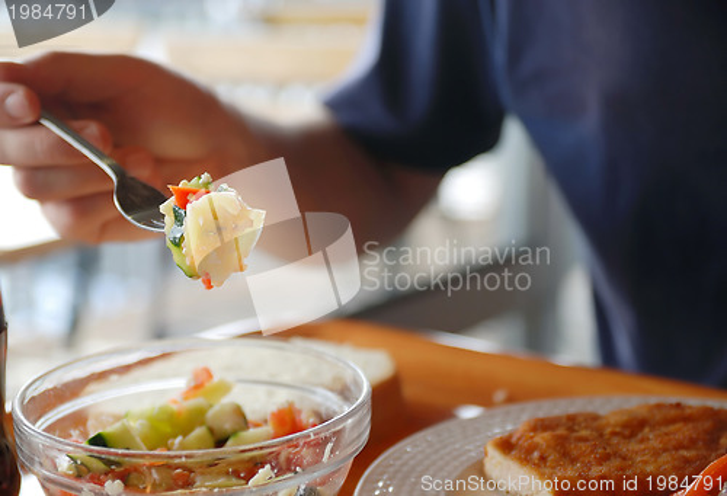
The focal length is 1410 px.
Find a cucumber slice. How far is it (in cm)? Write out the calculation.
Position in the image: (118, 437)
Edges: (89, 438), (140, 440)
Size in pixels = √((140 - 89)² + (440 - 438)²) = 51 px
True size ≈ 2.2 cm
Depth = focal length · true size / size in pixels = 1410 · 2.2 / 51 = 60.8 cm
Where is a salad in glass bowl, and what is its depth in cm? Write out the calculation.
Position in the image: (194, 419)
Edges: (16, 428), (368, 413)
Size in pixels = √((368 - 16)² + (428 - 413)²) = 352 px
True size ≈ 15.8 cm
Depth = focal length · true size / size in pixels = 1410 · 15.8 / 352 = 63.3 cm
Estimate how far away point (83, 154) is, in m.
0.641
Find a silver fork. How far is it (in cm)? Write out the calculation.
Position in the image: (124, 184)
Edges: (42, 111), (163, 226)
Size in pixels = √((163 - 42)² + (226 - 111)²) = 167 px
True size ≈ 7.3 cm
Depth = focal length · true size / size in pixels = 1410 · 7.3 / 167 = 61.6 cm
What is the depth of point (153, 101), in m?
0.734
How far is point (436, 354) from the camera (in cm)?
88.6
